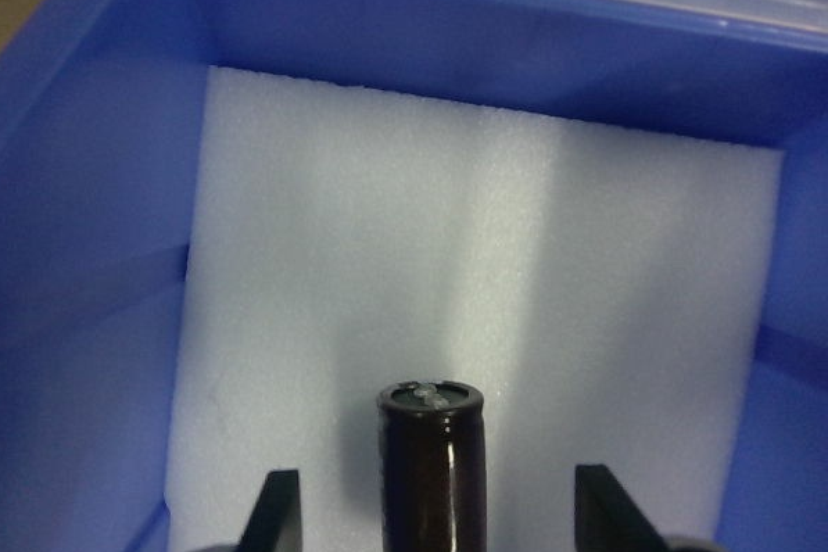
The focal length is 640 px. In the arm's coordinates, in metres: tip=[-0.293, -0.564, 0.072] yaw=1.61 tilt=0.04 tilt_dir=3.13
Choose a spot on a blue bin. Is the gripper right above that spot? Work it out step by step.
Blue bin: pixel (64, 273)
Where the gripper would land: (430, 467)
Offset right in the picture ≈ -0.078 m
Offset up in the picture ≈ 0.058 m
Picture right, in the arm's axes = (cos(yaw), sin(yaw)) = (cos(1.61), sin(1.61)) = (-0.039, 0.999)
Picture up, in the arm's axes = (-sin(yaw), cos(yaw)) = (-0.999, -0.039)
Move = offset right × picture right + offset up × picture up = -0.078 × (-0.039, 0.999) + 0.058 × (-0.999, -0.039) = (-0.055, -0.080) m
Goal = tip + move = (-0.293, -0.564) + (-0.055, -0.080) = (-0.348, -0.644) m
Distance to move = √((-0.055)² + (-0.080)²) = 0.097 m
Lined up (within 0.02 m)? 0.097 ≥ 0.02, so no
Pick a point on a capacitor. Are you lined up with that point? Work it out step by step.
Capacitor: pixel (432, 502)
Where the gripper would land: (430, 467)
Offset right in the picture ≈ 0.001 m
Offset up in the picture ≈ -0.010 m
Picture right, in the arm's axes = (cos(yaw), sin(yaw)) = (cos(1.61), sin(1.61)) = (-0.039, 0.999)
Picture up, in the arm's axes = (-sin(yaw), cos(yaw)) = (-0.999, -0.039)
Move = offset right × picture right + offset up × picture up = 0.001 × (-0.039, 0.999) + (-0.010) × (-0.999, -0.039) = (0.010, 0.001) m
Goal = tip + move = (-0.293, -0.564) + (0.010, 0.001) = (-0.283, -0.563) m
Distance to move = √(0.010² + 0.001²) = 0.010 m
Lined up (within 0.02 m)? 0.010 < 0.02, so yes
